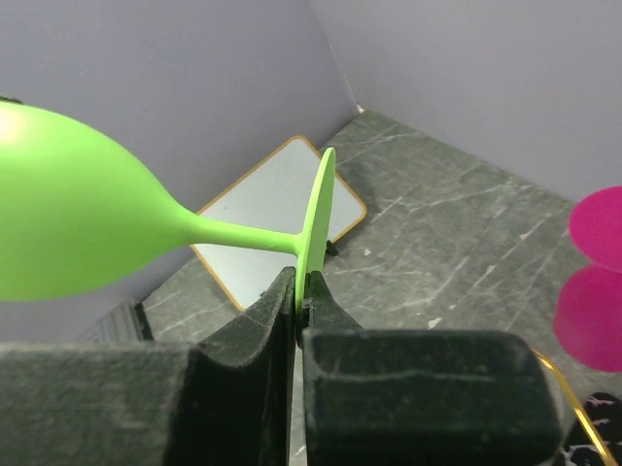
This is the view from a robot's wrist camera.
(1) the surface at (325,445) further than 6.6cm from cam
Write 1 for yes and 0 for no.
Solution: 0
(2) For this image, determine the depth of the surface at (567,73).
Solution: 43.9cm
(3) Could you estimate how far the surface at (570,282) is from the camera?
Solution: 34.2cm
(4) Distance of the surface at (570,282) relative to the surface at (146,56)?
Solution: 71.5cm
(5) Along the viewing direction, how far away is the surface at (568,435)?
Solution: 42.3cm
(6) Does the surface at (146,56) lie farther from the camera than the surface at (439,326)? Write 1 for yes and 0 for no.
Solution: 1
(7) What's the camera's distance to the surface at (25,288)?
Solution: 12.9cm
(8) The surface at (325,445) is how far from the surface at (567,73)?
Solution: 53.9cm
